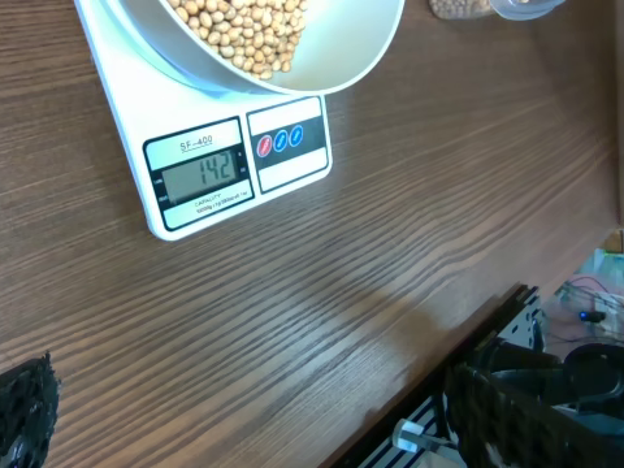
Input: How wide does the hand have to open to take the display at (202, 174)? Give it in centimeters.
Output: Roughly 2.0 cm.
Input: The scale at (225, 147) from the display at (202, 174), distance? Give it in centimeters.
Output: They're about 2.3 cm apart.
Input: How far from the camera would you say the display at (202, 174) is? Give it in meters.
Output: Close to 0.259 m.
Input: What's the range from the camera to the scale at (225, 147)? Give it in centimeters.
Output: Looks like 26.5 cm.
